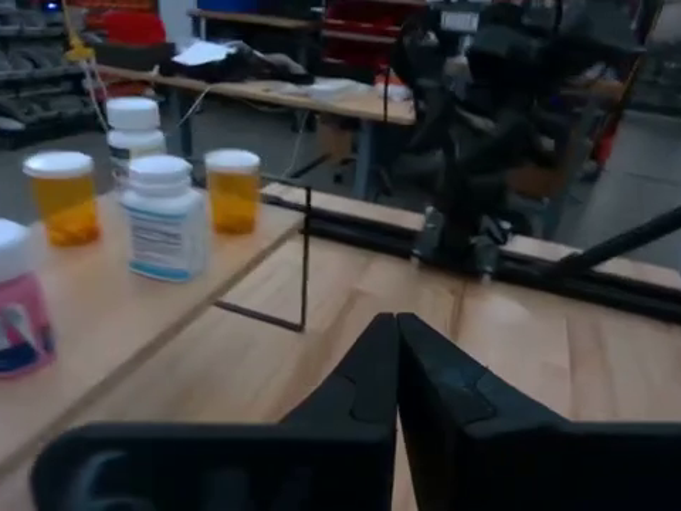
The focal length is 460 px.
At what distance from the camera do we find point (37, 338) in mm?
254

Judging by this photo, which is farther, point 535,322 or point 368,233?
point 368,233

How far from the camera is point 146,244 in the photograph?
33.1cm

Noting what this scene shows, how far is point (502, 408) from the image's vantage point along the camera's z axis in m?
0.062

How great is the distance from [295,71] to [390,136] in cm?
81.6

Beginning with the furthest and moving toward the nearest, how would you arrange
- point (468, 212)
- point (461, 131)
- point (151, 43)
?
1. point (151, 43)
2. point (468, 212)
3. point (461, 131)

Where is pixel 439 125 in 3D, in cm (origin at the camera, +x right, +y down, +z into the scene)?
(10.7, -14.0, 49.2)

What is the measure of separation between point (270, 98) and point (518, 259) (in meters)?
1.999

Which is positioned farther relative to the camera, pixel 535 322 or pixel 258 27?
pixel 258 27

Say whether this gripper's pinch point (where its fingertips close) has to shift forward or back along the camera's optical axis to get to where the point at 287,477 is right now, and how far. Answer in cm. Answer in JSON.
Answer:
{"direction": "back", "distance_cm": 7.5}

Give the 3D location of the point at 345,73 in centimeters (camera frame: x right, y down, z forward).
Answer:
(4.0, -135.8, 342.9)

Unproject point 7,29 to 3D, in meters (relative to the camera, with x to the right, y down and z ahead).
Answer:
(-2.454, -1.672, 3.478)

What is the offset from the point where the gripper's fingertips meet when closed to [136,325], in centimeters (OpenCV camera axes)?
(-14.4, 2.5, 18.7)

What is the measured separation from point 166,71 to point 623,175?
11.431 ft

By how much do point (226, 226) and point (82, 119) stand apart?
3.910m

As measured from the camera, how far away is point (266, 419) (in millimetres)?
421

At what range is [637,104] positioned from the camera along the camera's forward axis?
181.07 inches

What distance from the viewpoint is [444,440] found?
2.62 inches

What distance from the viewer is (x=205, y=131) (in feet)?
12.182

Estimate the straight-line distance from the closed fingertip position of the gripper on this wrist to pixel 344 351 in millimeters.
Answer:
411

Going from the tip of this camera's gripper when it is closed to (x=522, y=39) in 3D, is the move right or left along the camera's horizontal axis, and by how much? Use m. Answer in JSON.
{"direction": "right", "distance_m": 0.161}

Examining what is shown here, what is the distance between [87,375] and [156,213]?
11.3 cm

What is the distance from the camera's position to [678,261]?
2468 millimetres

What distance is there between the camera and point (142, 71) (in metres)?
2.666

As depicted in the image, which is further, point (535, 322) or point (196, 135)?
point (196, 135)

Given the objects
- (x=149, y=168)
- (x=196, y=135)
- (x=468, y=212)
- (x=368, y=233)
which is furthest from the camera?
(x=196, y=135)

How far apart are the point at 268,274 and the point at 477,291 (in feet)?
0.965
